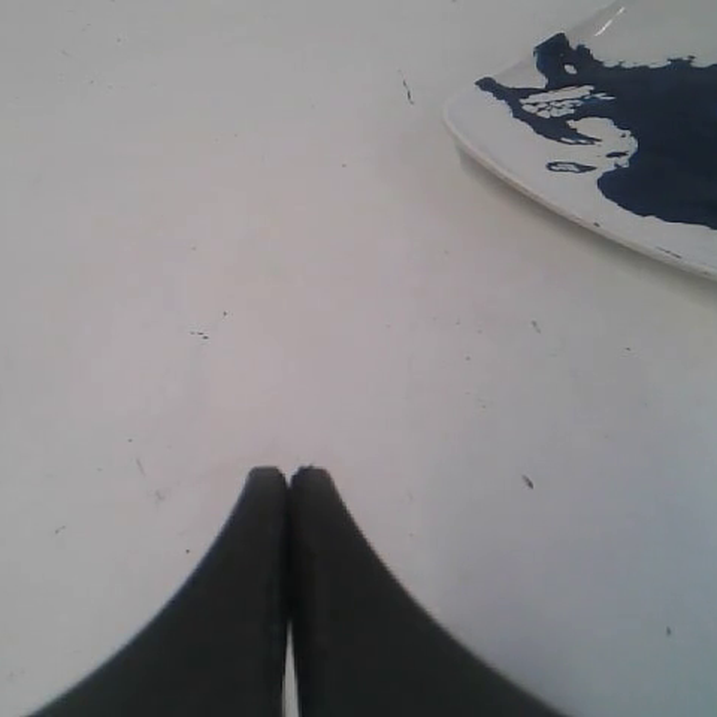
<question>the depth at the dish near (701, 260)? Report lengths in mm.</question>
<answer>298 millimeters</answer>
<question>Left of the end effector or right of it, where's the dish near (701, 260)?</question>
<answer>right</answer>
